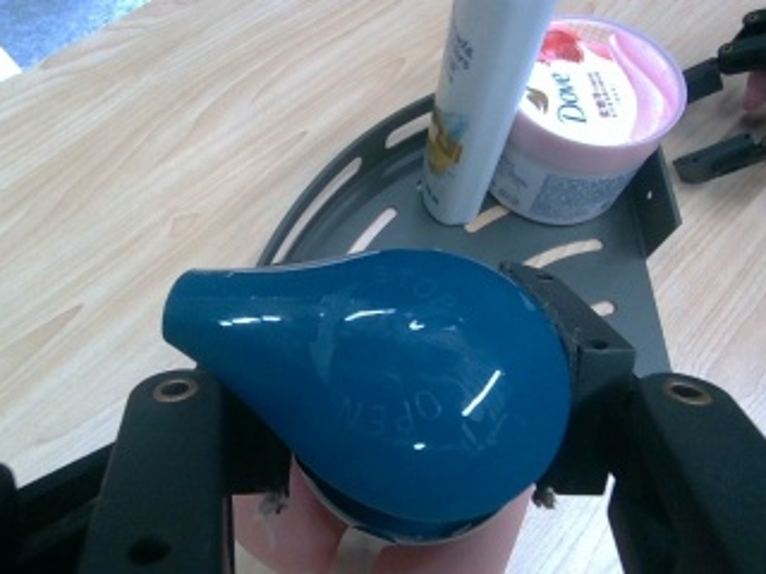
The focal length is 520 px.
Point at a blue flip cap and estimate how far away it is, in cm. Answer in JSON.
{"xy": [381, 383], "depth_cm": 7.0}
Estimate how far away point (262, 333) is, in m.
0.07
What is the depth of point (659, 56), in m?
0.28
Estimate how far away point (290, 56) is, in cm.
38.1
